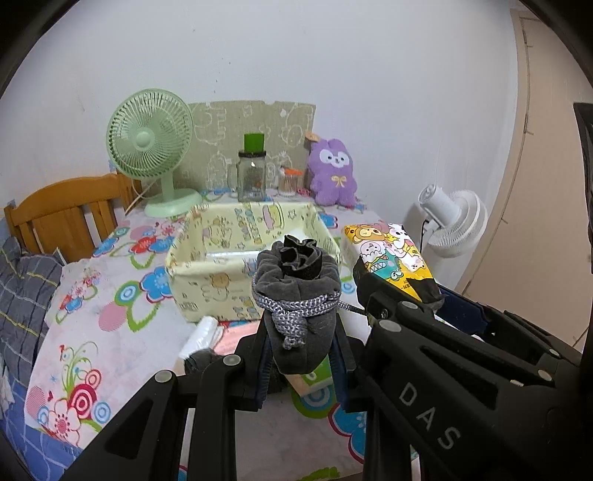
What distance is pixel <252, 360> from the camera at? Approx. 0.08 m.
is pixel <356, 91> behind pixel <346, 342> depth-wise Yes.
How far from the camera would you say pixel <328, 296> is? Approx. 0.09 m.
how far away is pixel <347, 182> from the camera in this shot Approx. 0.60 m.
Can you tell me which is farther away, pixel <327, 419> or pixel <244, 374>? Pixel <327, 419>.
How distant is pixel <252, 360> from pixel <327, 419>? Approx. 0.17 m.
